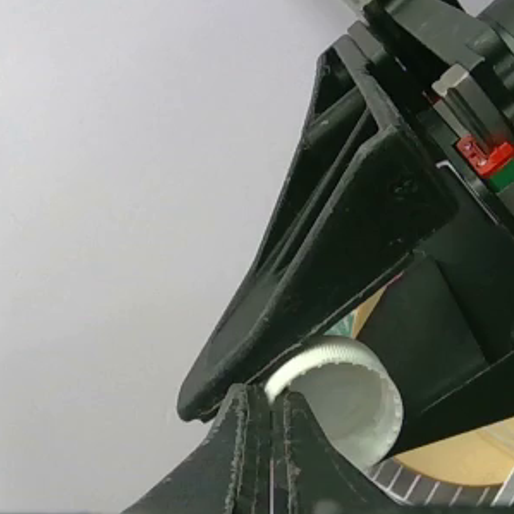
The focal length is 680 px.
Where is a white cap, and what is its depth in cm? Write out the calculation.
Location: (349, 392)
Opposite edges: (294, 355), (398, 435)
Size in pixels = √((398 − 294)² + (435 − 355)²) = 131 px
True size ≈ 3.0 cm
Depth = focal length × true size / size in pixels = 680 × 3.0 / 131 = 15.6 cm
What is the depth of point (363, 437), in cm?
15.5
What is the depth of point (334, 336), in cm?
14.9
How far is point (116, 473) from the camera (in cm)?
64.3
